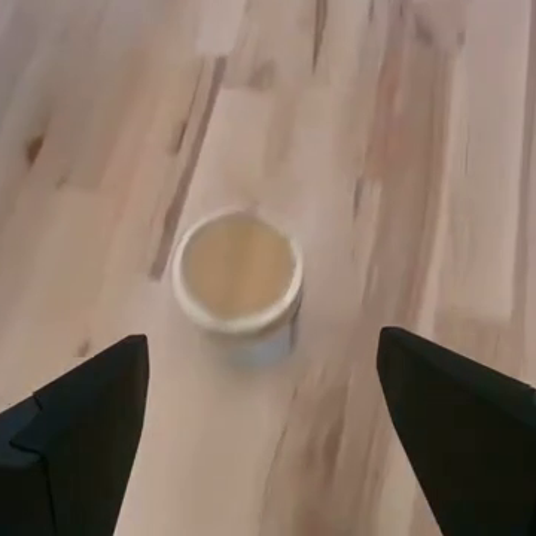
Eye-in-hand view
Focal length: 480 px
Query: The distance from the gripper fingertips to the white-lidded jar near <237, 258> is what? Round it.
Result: 11 centimetres
